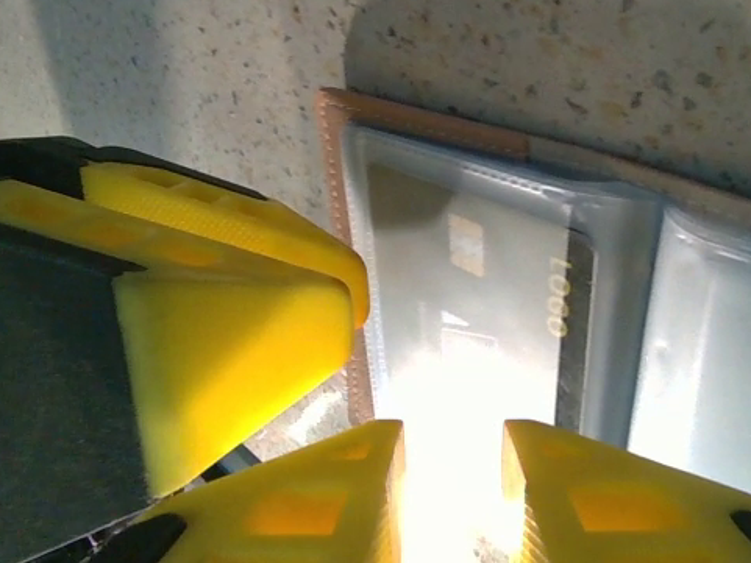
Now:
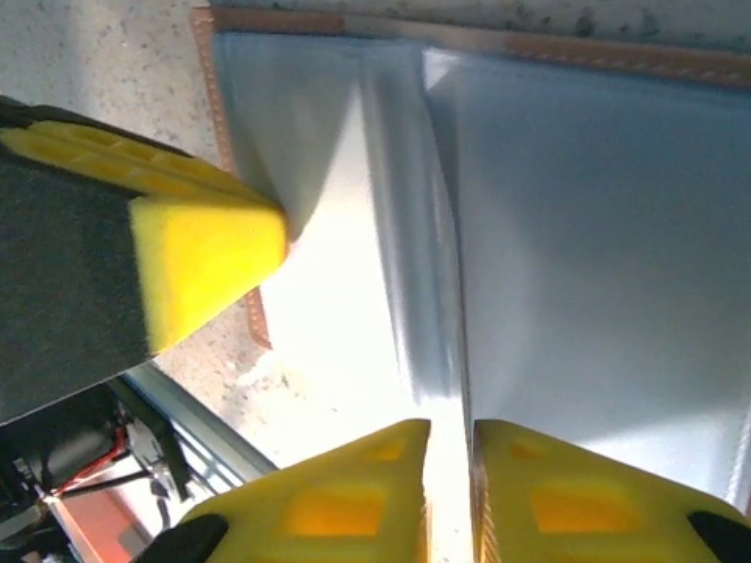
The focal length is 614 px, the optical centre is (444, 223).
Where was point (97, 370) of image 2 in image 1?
moved
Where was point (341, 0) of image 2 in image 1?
[553, 121]
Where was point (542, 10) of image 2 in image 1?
out of view
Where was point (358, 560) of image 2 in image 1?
on the gripper
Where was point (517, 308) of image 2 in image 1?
out of view
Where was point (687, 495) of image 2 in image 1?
on the gripper
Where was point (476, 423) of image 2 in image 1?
on the gripper
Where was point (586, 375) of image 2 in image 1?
out of view
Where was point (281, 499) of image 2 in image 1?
on the gripper
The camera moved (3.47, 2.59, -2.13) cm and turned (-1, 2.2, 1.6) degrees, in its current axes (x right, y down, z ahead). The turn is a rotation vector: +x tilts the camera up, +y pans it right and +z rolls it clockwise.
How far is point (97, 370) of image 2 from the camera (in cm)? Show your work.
Same point in image 1: it moved, so can't triangulate
Estimated depth ≈ 12.8 cm
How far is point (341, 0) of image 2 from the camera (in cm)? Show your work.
Same point in image 1: (553, 121)
Lens distortion: small
Corrected for the turn = (553, 121) rotated by (1, -2.2, -1.6) degrees = (526, 108)
Shift in x = 526 - 341 = 185 px
Pixels from centre = 526 - 444 = 82 px
Depth = (focal length · move right - pixels from centre · move ahead) / shift = (614 · 3.47 - 82 · (-2.13)) / 185 = (2130.58 - (-174.66)) / 185 = 2305.24 / 185 = 12.5 cm
